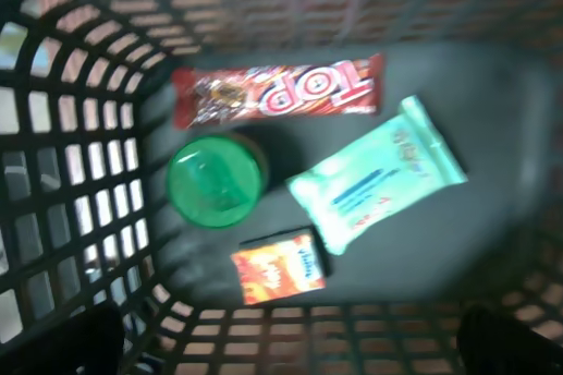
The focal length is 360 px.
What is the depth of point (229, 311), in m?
0.330
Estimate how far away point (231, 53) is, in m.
0.295
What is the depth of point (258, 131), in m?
0.317
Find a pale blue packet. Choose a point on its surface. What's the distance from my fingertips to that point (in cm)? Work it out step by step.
Where the fingertips would meet: at (284, 321), depth ~ 9.5 cm
Pale blue packet: at (395, 165), depth ~ 29.8 cm
Ahead = object depth - fingertip depth = 29.8 - 9.5 = 20.3 cm
Right of the fingertips ~ 9.2 cm
Down from the fingertips ~ -6.0 cm
Total distance = sqrt(ahead**2 + right**2 + down**2) = sqrt(20.3**2 + 9.2**2 + (-6.0)**2) = 23.1 cm
